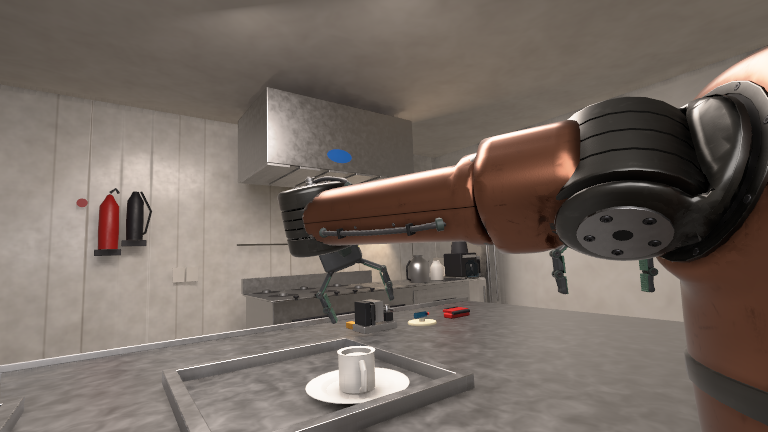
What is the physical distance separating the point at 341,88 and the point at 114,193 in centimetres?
295.2

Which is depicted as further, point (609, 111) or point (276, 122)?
point (276, 122)

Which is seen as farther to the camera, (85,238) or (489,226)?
(85,238)

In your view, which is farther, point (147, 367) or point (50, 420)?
point (147, 367)

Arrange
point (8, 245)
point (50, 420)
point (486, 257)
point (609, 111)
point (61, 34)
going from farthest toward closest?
point (486, 257) > point (8, 245) > point (61, 34) > point (50, 420) > point (609, 111)

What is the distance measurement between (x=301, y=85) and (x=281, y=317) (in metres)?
2.54

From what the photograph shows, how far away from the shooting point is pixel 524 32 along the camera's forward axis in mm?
3311

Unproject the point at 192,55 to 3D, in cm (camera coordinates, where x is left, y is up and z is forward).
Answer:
(180.9, 151.6, 346.6)

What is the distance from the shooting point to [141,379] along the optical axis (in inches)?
42.25

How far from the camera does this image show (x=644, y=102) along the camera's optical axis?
10.95 inches

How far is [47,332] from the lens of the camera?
3864 mm

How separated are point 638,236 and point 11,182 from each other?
5424mm

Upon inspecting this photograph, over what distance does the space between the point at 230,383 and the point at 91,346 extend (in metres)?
4.27

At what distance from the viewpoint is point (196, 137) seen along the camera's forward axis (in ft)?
16.16

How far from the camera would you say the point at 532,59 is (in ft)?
12.43

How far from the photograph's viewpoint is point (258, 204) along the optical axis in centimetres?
531.4

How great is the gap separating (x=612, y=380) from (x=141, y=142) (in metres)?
5.27

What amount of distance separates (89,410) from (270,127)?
3.31 m

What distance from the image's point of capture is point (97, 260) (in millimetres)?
4172

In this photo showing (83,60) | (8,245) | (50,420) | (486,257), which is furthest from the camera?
(486,257)

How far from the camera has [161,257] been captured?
453.9 centimetres

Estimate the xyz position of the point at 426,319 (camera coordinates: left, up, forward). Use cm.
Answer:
(-20.9, -51.0, 180.7)

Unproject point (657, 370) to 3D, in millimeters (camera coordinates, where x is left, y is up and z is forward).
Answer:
(-726, -410, 974)
